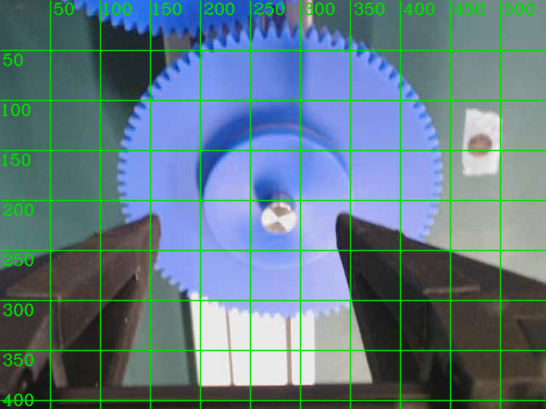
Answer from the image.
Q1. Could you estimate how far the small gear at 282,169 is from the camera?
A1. ~19.6 cm

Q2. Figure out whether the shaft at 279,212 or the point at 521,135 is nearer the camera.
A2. the shaft at 279,212

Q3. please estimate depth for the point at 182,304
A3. ~29.9 cm

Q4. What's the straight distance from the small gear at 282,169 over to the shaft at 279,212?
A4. ~1.6 cm

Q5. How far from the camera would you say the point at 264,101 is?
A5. ~19.5 cm

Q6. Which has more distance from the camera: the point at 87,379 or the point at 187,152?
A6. the point at 187,152

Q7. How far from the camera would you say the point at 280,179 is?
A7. ~19.8 cm

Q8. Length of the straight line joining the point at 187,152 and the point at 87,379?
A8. ~10.0 cm

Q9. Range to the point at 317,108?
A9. ~19.6 cm

